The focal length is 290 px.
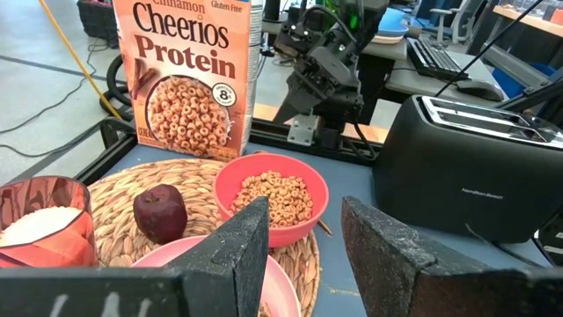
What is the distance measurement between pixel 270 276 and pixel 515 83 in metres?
2.788

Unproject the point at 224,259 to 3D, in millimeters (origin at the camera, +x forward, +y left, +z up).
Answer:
(60, 13, -21)

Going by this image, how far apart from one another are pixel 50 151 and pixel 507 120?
2220 millimetres

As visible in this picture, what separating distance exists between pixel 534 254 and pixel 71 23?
5012 millimetres

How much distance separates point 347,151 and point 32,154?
78.54 inches

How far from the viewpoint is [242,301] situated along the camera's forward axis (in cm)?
6.5

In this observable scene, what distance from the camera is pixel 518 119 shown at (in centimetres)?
42.6

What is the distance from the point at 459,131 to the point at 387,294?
0.366 m

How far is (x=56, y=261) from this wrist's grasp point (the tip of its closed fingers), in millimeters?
267

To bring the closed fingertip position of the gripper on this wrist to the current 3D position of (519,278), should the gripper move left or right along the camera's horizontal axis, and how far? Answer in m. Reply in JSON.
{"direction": "right", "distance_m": 0.020}

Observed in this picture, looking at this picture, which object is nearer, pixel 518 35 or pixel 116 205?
pixel 116 205

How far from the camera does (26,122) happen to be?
1.941 m

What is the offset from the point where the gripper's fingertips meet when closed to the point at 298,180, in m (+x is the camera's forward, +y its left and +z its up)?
(0.316, -0.012, -0.009)

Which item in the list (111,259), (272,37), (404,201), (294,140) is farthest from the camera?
(272,37)

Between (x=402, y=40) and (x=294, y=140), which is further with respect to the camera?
(x=402, y=40)

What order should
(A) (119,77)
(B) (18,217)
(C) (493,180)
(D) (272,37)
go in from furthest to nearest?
(A) (119,77) > (D) (272,37) > (C) (493,180) > (B) (18,217)

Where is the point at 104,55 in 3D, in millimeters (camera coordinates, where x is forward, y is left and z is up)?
(3039, 1936, 1133)

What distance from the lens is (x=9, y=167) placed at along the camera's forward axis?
159.9 centimetres

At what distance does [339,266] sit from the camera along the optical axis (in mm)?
385

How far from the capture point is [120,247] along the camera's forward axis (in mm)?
355

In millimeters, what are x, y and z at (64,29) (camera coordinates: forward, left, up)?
(3545, 2760, 1656)

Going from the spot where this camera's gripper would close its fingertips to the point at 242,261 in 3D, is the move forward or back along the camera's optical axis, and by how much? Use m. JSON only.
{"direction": "back", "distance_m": 0.046}

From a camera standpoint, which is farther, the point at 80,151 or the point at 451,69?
the point at 80,151

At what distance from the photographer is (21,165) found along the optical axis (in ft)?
5.344

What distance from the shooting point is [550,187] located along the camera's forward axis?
0.373 m

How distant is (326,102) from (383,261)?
475 mm

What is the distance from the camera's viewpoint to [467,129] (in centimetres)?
36.8
